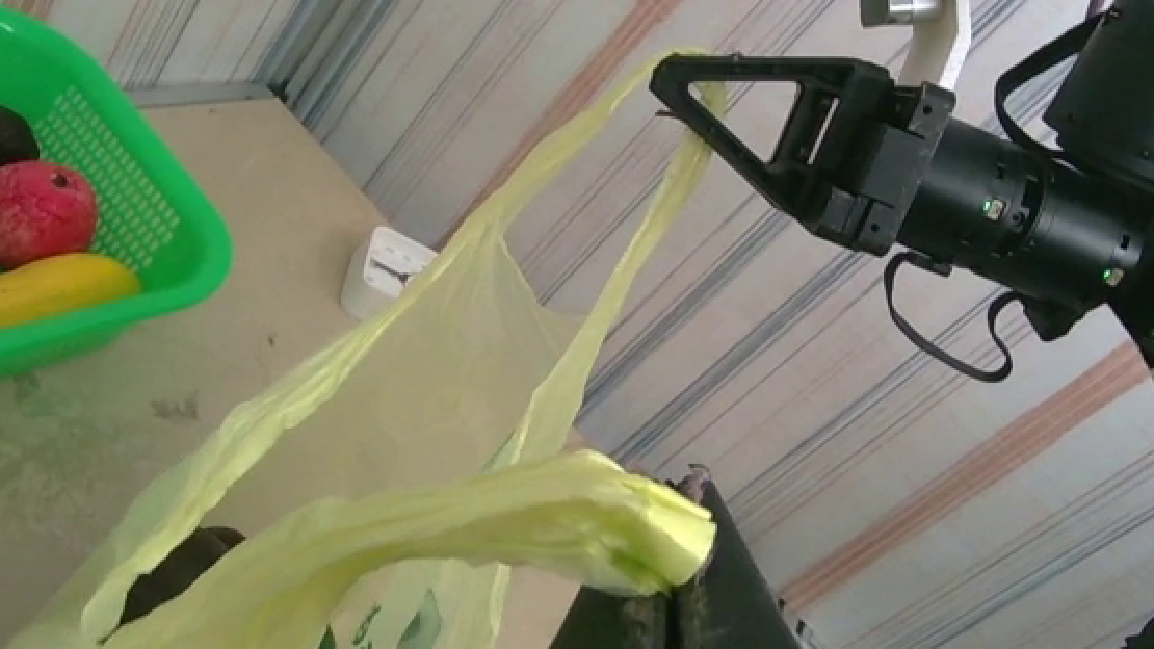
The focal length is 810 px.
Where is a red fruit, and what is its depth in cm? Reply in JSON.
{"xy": [48, 200], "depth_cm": 50.8}
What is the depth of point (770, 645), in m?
0.065
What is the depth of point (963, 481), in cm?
76.1
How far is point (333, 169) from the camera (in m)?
0.838
